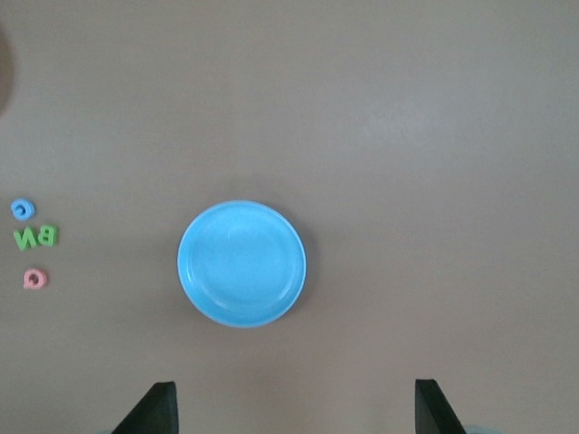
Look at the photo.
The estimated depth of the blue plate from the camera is 64.0 cm.
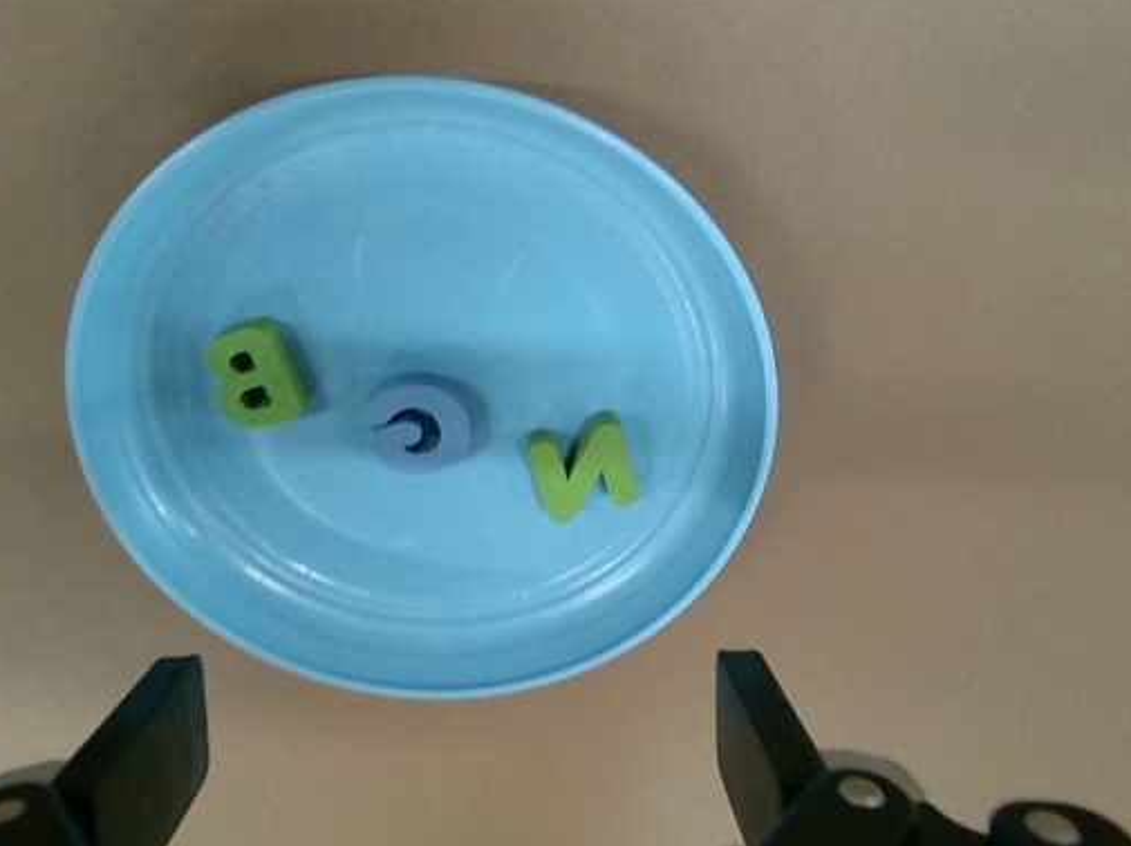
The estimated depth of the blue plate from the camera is 23.7 cm.
